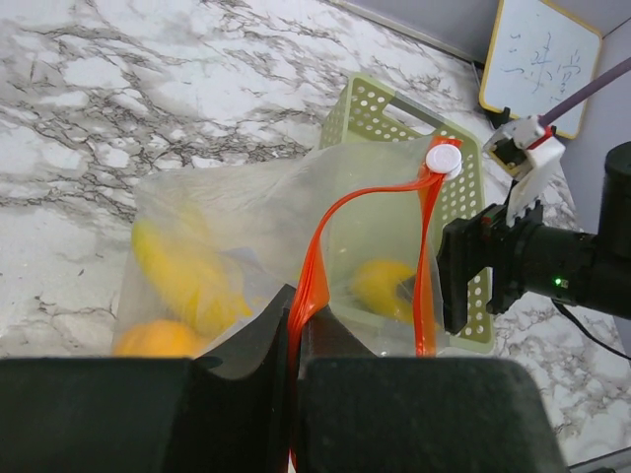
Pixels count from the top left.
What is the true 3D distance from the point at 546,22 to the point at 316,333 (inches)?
33.5 inches.
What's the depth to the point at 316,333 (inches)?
3.6 inches.
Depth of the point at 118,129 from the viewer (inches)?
15.0 inches.
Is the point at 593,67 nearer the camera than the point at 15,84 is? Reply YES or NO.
NO.
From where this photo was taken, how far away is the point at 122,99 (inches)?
15.5 inches.
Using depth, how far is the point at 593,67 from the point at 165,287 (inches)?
36.1 inches.
